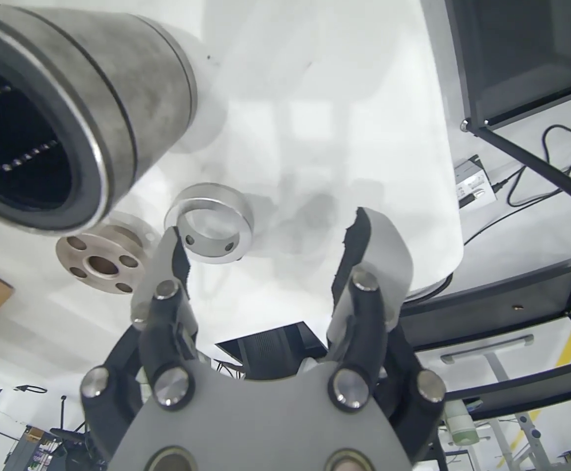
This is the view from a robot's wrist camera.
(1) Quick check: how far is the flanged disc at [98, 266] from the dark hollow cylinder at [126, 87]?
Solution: About 13.4 centimeters, straight-line.
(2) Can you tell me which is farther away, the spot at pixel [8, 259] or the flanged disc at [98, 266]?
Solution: The spot at pixel [8, 259] is farther.
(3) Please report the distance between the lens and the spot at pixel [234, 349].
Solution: About 75.2 centimeters from the camera.
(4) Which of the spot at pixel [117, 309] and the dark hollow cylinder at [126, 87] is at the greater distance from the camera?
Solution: Farther: the spot at pixel [117, 309]
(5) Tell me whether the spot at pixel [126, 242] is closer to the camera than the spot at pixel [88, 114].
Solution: no
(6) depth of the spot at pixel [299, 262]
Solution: 16.3 centimeters, roughly.
